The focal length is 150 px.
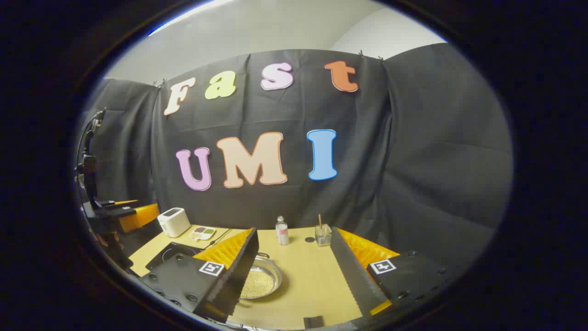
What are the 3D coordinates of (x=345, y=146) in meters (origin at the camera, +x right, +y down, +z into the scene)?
(0.286, -0.147, 0.800)

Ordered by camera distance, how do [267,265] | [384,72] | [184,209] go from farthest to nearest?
[184,209] → [384,72] → [267,265]

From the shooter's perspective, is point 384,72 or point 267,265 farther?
point 384,72

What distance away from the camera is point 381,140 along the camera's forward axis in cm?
76.9

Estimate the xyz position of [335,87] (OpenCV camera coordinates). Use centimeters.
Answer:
(23.9, -55.1, 73.4)

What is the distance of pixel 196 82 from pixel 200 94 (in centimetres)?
14.2

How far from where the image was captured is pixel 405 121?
1.938 feet

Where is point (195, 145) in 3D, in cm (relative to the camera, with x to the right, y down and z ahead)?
(-59.2, -16.2, 74.1)

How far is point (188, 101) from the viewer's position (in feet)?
2.240

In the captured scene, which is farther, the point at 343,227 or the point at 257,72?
the point at 343,227

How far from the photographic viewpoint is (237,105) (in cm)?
72.4

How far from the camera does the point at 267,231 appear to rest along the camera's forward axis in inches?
33.09

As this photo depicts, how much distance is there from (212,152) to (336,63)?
3.259ft

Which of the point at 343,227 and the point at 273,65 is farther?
the point at 343,227

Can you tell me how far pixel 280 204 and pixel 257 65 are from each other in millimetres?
990

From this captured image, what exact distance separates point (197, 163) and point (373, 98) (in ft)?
3.772

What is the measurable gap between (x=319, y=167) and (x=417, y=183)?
0.540 metres

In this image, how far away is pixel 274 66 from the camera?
0.699 meters

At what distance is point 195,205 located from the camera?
81.2 cm

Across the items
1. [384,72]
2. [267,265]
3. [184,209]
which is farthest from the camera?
[184,209]

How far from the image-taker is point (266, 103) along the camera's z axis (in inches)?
29.01

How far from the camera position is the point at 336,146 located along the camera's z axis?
0.793 metres

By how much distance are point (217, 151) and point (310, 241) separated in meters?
0.757
